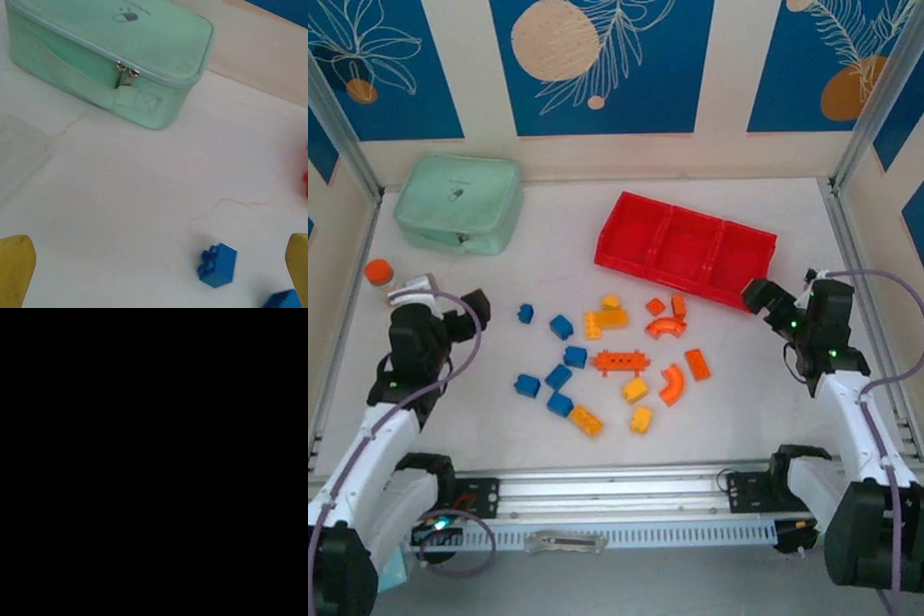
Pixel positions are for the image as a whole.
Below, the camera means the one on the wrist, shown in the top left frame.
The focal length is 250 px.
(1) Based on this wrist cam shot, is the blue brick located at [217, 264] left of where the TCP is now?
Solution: No.
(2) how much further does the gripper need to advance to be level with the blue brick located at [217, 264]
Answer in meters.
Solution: 0.10 meters.
